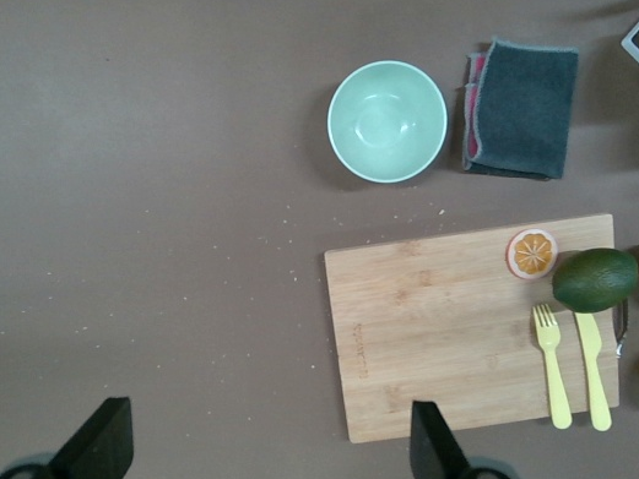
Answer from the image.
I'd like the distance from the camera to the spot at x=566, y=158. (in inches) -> 21.0
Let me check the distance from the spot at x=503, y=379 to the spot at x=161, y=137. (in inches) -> 19.2
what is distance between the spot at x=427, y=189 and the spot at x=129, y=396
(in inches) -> 17.1
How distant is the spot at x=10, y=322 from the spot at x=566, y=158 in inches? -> 26.5
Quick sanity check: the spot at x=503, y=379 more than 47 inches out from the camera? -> No
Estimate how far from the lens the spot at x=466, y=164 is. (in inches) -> 20.6
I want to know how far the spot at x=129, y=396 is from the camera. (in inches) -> 22.5
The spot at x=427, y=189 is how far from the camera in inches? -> 21.4
